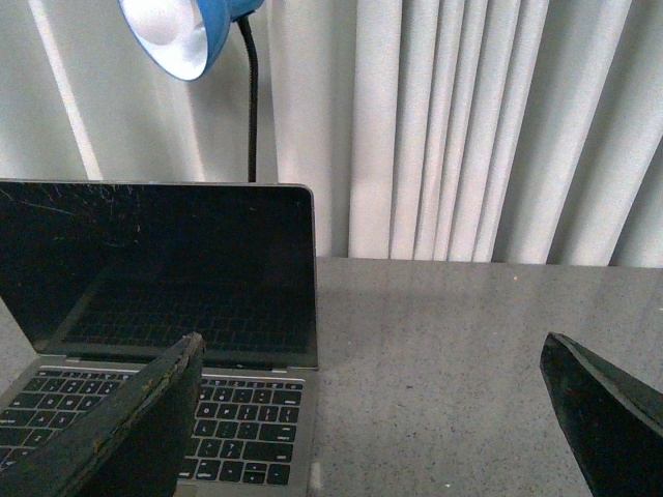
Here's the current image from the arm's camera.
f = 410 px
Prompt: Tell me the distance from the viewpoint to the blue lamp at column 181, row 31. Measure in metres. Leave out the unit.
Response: 0.360

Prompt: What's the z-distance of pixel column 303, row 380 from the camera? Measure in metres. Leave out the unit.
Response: 0.412

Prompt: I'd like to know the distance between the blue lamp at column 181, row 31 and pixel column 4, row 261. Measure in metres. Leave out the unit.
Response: 0.255

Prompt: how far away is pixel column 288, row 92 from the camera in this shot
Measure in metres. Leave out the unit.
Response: 0.501

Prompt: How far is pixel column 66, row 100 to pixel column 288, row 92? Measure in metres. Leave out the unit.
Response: 0.281

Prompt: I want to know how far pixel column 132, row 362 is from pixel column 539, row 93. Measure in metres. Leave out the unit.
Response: 0.571

